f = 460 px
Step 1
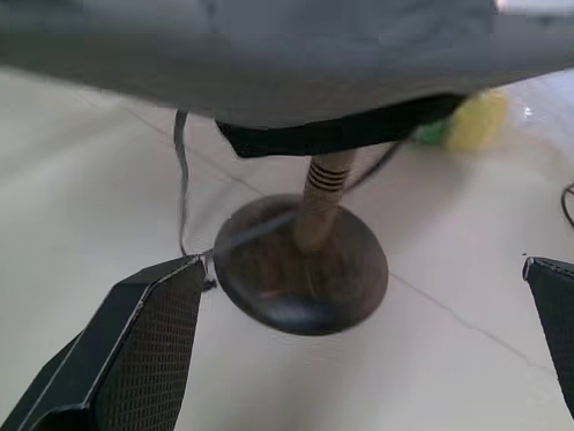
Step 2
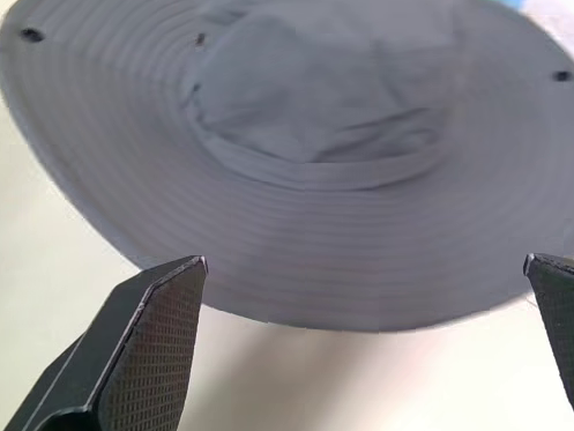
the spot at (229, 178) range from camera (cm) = 17.5
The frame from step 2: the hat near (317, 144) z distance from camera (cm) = 17.2
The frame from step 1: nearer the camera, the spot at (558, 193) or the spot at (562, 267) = spot at (562, 267)
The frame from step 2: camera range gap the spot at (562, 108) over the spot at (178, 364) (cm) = 12.2
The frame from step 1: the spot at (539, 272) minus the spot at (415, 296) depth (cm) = -23.6
